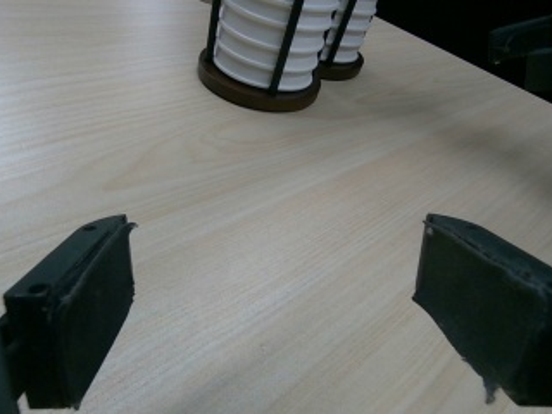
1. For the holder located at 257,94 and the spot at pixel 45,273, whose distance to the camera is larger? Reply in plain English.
The holder located at 257,94 is further.
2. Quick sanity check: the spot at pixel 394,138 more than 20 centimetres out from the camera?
Yes
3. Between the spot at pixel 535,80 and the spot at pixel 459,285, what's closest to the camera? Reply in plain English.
I'd say the spot at pixel 459,285.
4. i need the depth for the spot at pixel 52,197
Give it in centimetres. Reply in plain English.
It's about 18 centimetres away.
